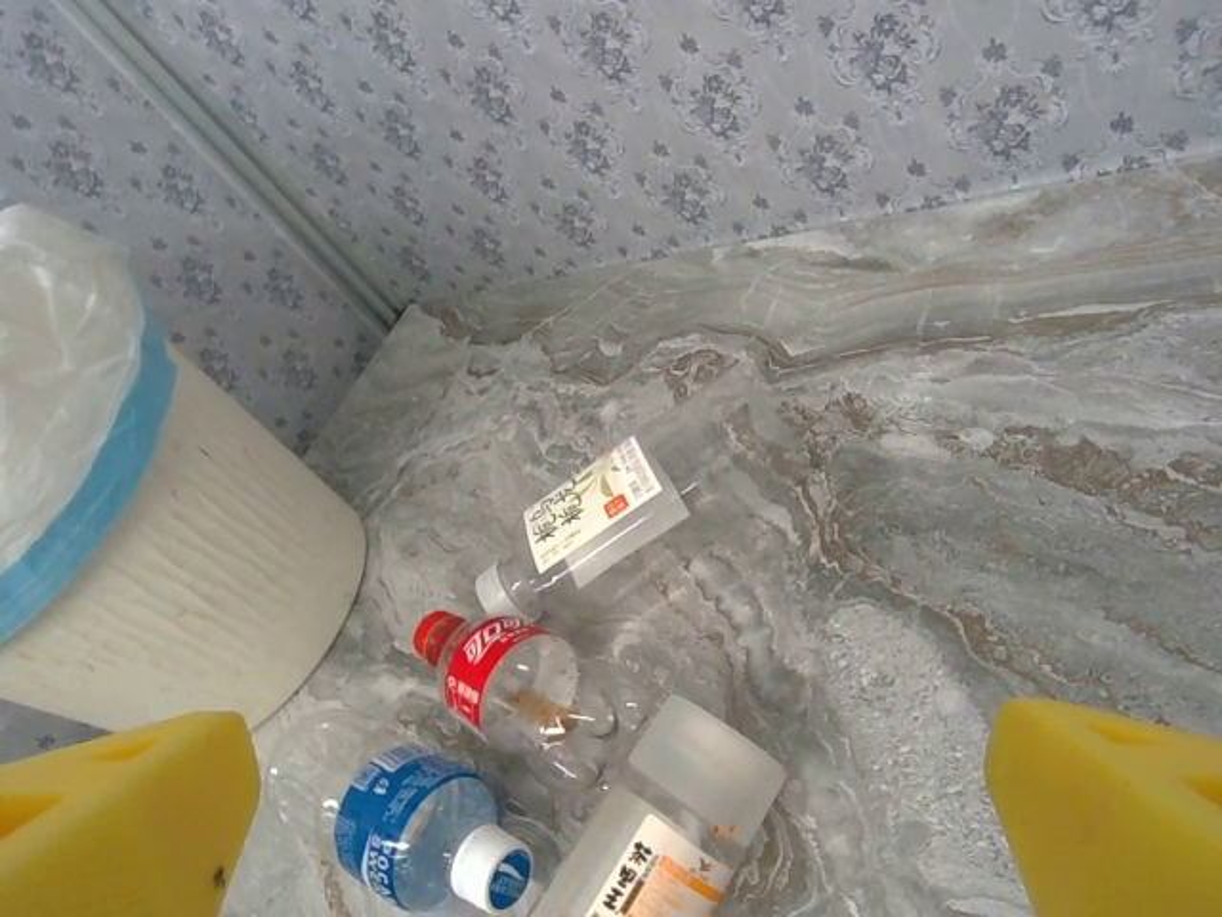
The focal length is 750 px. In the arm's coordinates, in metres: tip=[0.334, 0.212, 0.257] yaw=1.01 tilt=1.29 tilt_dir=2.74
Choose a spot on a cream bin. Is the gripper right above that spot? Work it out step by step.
Cream bin: at (174, 554)
Where the gripper would land: below the image
Offset right in the image ≈ -0.348 m
Offset up in the image ≈ 0.238 m
Image right, in the arm's axes = (cos(yaw), sin(yaw)) = (cos(1.01), sin(1.01)) = (0.532, 0.847)
Image up, in the arm's axes = (-sin(yaw), cos(yaw)) = (-0.847, 0.532)
Move = offset right * image right + offset up * image up = -0.348 * (0.532, 0.847) + 0.238 * (-0.847, 0.532) = (-0.387, -0.168) m
New position = tip + move = (0.334, 0.212) + (-0.387, -0.168) = (-0.053, 0.044) m
Distance to move = sqrt((-0.387)^2 + (-0.168)^2) = 0.422 m
Lined up (within 0.02 m)? 0.422 >= 0.02, so no
